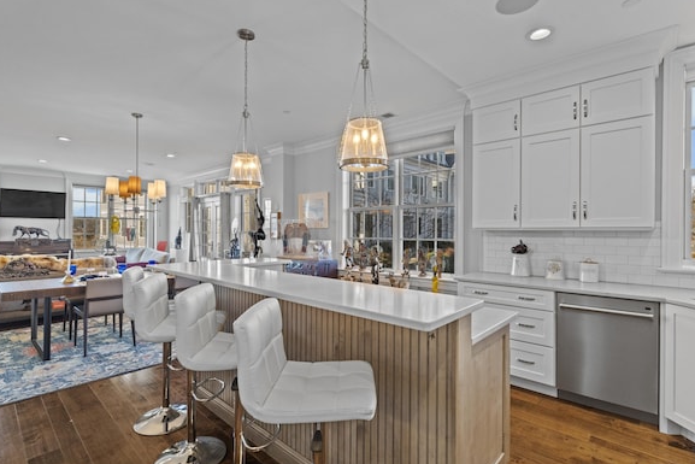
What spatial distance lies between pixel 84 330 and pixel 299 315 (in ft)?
10.0

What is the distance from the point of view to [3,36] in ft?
9.03

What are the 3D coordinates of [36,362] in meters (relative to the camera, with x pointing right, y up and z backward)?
(-3.13, -1.31, -3.62)

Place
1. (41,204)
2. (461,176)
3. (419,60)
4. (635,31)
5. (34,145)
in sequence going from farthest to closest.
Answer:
(41,204) > (34,145) > (461,176) > (419,60) > (635,31)

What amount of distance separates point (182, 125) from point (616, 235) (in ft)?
17.3

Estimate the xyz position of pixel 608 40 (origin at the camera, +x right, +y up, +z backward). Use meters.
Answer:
(1.92, 1.41, -2.61)

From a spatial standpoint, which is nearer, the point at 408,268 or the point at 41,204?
the point at 408,268

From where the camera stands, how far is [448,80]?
3.48 metres

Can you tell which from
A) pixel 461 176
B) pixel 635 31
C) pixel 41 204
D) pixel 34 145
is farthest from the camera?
pixel 41 204

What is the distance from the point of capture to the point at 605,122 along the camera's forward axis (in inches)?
111

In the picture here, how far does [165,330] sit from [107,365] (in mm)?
1920

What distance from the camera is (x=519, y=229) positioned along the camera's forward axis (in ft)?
10.9

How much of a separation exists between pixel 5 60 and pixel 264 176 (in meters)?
3.76

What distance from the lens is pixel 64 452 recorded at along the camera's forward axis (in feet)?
7.13

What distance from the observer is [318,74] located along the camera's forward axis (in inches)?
133

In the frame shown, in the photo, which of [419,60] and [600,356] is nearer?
[600,356]

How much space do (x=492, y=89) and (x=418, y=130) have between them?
122cm

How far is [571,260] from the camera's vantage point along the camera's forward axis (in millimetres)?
3237

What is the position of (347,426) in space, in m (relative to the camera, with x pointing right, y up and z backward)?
(0.00, -0.97, -1.77)

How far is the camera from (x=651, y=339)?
2393mm

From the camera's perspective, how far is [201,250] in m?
8.66

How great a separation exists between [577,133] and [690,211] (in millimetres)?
1031

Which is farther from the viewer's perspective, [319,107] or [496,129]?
[319,107]
